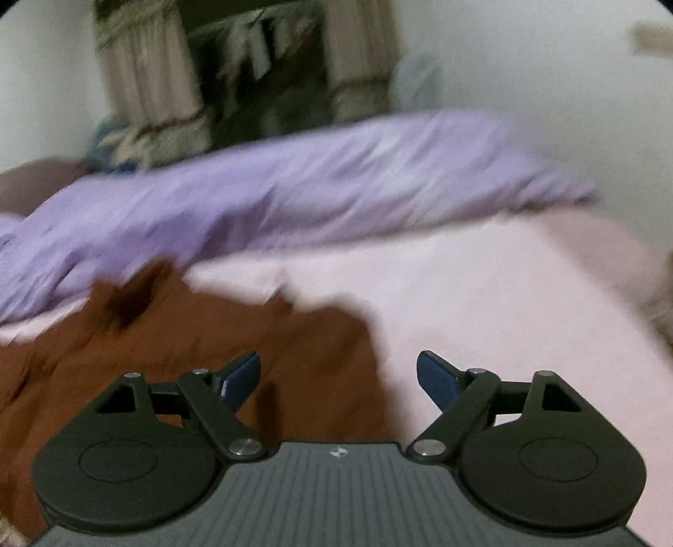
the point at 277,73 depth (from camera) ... 247.6 centimeters.
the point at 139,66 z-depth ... 162.0 centimeters.
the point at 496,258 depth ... 31.6 centimeters.
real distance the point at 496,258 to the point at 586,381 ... 18.0 centimeters.
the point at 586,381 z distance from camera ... 16.4 centimeters.
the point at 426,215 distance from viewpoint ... 39.9 centimeters.
